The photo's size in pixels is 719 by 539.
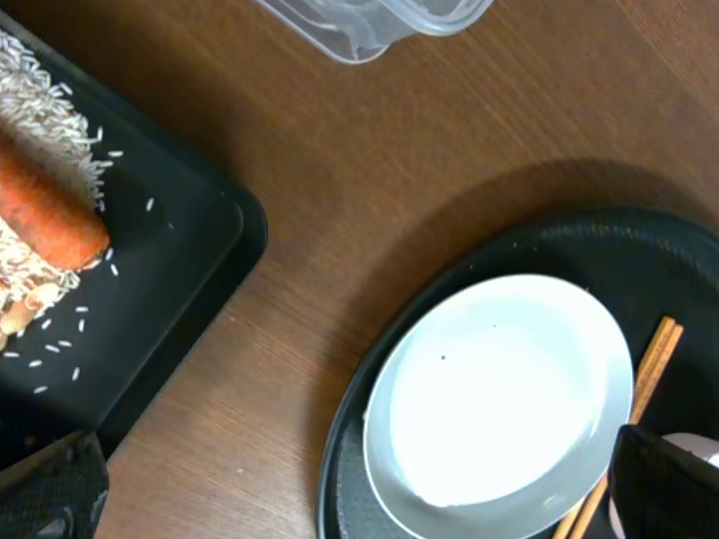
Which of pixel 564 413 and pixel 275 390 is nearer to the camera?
pixel 275 390

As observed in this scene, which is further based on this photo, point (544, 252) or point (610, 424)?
point (610, 424)

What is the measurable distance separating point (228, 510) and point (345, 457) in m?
0.078

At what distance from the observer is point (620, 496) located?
0.093m

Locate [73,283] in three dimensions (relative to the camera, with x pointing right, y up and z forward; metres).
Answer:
(-0.145, -0.007, 0.263)

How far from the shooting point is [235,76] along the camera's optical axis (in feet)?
0.877

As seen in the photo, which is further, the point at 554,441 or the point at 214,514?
the point at 554,441

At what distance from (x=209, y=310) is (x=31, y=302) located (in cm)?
8.5

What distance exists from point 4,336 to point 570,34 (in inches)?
13.86

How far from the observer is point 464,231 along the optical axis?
317mm

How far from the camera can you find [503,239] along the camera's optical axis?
31.3 centimetres

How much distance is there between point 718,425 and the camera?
1.305 feet

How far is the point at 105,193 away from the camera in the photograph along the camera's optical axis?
0.856ft

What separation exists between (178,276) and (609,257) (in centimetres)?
26.8

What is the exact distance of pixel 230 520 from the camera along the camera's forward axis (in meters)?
0.318

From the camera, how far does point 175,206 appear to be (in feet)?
0.889

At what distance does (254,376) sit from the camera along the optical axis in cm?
30.3

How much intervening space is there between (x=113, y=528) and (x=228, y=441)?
0.083m

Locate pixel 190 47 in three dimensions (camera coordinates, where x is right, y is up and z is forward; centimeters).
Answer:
(-8.4, 11.1, 26.0)

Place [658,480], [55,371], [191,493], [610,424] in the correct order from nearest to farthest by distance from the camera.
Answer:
[658,480]
[55,371]
[191,493]
[610,424]

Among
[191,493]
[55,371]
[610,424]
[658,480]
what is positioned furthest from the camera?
[610,424]

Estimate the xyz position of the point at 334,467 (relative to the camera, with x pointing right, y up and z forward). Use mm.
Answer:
(-15, -123, 322)

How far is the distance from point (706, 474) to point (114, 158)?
0.872ft
